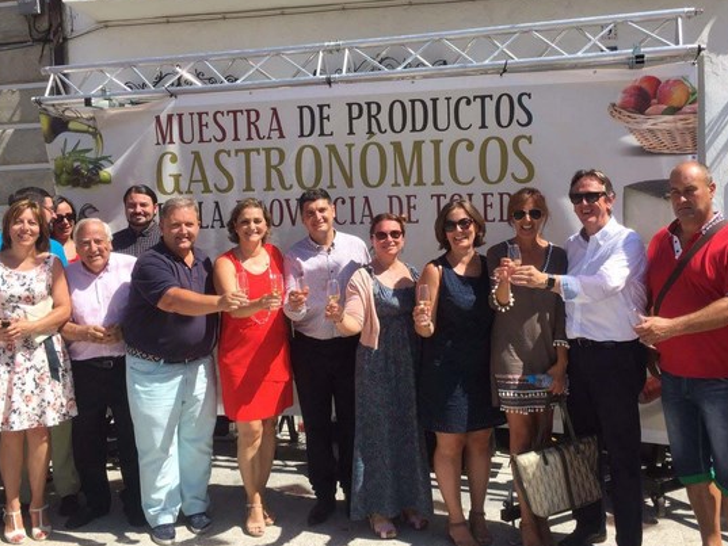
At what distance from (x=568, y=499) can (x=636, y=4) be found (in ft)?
17.3

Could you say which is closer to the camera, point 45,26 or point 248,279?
point 248,279

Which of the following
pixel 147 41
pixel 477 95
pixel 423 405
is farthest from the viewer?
pixel 147 41

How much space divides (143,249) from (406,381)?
1.89 metres

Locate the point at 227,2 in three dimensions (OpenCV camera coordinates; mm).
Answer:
(-1322, -2617, 7586)

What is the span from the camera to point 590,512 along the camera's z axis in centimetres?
376

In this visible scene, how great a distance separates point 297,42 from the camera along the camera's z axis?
307 inches

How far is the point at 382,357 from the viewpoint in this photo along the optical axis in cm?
384

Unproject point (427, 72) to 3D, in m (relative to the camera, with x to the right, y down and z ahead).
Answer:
(0.36, -1.13, 4.43)

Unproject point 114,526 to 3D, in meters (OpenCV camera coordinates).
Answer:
(-1.32, 1.34, 4.24)

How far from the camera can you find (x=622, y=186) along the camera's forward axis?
4.28 meters

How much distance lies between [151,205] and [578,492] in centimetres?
292

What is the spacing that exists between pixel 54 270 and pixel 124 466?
1.11m

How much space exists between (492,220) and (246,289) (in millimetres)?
1545

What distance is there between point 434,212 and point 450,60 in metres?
3.39

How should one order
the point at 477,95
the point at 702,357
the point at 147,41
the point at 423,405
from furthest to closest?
the point at 147,41 > the point at 477,95 > the point at 423,405 > the point at 702,357

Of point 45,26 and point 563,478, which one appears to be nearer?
point 563,478

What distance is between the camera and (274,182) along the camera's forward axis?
191 inches

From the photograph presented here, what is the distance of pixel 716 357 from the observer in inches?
123

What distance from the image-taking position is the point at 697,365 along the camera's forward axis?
10.3 ft

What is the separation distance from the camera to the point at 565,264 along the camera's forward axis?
3.63 metres

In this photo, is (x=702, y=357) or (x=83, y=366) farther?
(x=83, y=366)

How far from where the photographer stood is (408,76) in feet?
14.8
